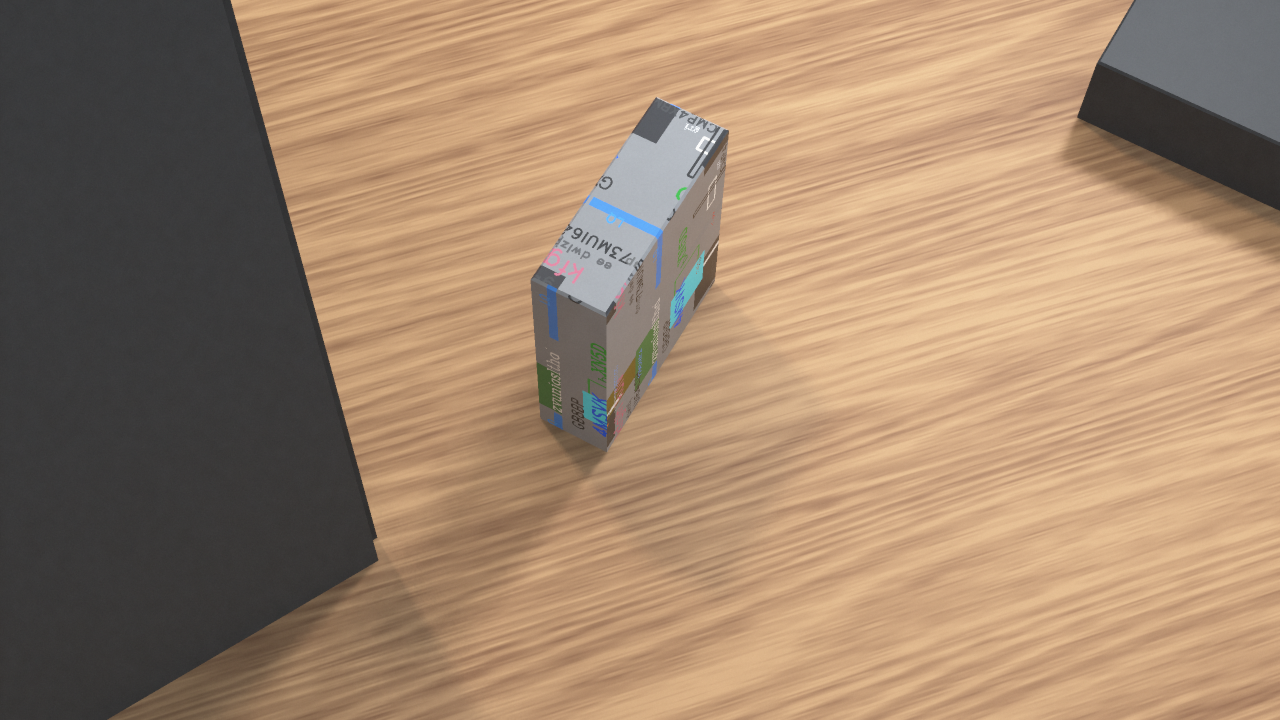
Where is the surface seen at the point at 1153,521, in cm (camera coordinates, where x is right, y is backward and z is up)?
(16.1, -59.4, -5.1)

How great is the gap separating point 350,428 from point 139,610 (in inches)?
4.30

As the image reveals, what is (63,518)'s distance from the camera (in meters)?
0.457

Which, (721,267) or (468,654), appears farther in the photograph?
(721,267)

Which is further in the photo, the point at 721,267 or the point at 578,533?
the point at 721,267

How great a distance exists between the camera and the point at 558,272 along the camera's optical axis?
0.532 meters

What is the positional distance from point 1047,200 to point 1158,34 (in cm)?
6.7

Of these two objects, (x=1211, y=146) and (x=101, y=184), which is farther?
(x=1211, y=146)

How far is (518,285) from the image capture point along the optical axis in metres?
0.632

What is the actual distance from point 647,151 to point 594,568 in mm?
130

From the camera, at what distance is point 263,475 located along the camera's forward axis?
1.638 ft

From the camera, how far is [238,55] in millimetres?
375

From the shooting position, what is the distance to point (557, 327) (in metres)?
0.548

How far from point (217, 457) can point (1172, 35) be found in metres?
0.359

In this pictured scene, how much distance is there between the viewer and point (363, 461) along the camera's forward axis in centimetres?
60.1

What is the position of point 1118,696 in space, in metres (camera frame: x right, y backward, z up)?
(0.143, -0.567, -0.101)

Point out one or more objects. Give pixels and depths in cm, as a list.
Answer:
- box (628, 273): 53.3 cm

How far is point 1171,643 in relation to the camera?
22.65 inches
